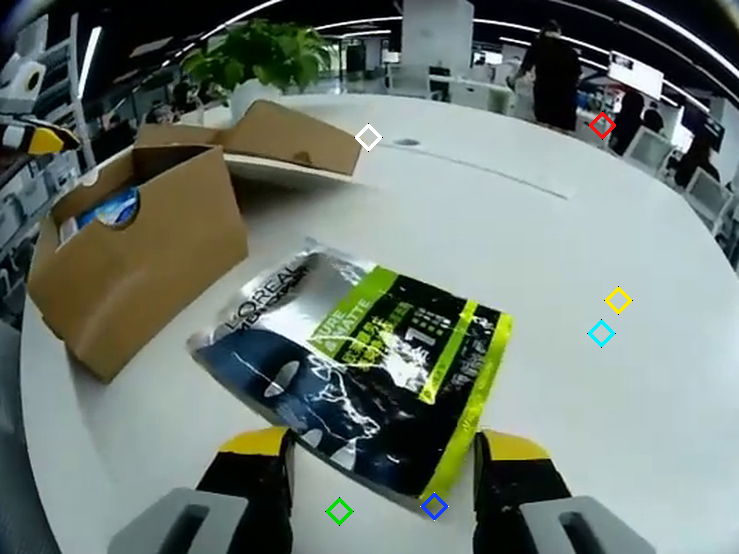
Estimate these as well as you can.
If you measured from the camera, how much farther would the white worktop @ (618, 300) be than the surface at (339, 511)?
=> 8.1 cm.
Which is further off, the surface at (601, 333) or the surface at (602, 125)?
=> The surface at (602, 125).
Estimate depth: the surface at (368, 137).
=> 46.0 cm.
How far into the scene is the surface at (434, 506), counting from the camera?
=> 9.0 cm.
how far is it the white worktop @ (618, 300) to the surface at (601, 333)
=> 5.1 cm.
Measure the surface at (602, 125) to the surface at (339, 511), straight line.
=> 324.0 cm.
